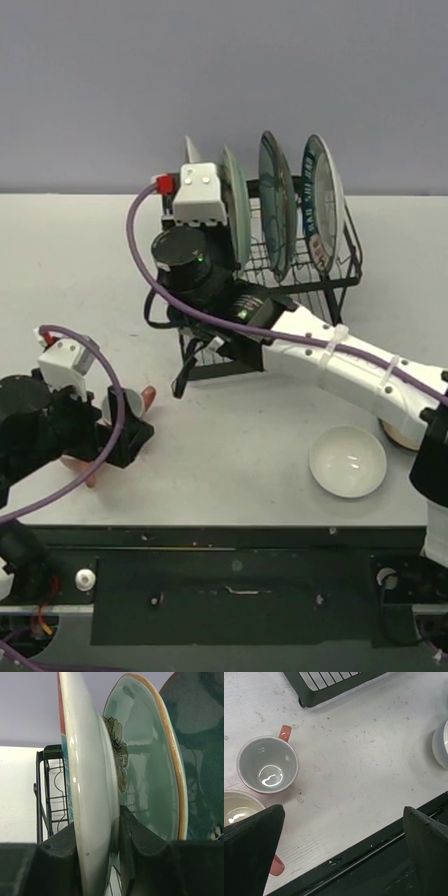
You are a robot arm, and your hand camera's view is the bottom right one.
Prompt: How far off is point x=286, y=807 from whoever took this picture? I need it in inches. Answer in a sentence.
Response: Measured from the camera, point x=286, y=807 is 12.8 in away.

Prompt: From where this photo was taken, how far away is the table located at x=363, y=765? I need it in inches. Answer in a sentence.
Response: The camera is separated from the table located at x=363, y=765 by 14.6 in.

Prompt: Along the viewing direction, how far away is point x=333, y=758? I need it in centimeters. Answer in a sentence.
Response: Point x=333, y=758 appears at a camera distance of 35.7 cm.

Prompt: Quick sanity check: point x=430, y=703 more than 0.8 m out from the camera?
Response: no

